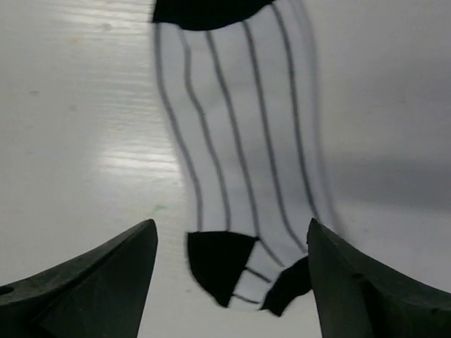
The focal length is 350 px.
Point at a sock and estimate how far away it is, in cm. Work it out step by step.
Position in the image: (234, 49)
Edge pixels: (176, 149), (318, 134)
Span in pixels = sqrt((318 - 176)^2 + (149 - 134)^2) = 143 px
Physical span: about 8.3 cm
Distance = focal length * physical span / span in pixels = 350 * 8.3 / 143 = 20.3 cm
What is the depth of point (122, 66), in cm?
20.0
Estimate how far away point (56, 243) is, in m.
0.251
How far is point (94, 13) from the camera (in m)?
0.192
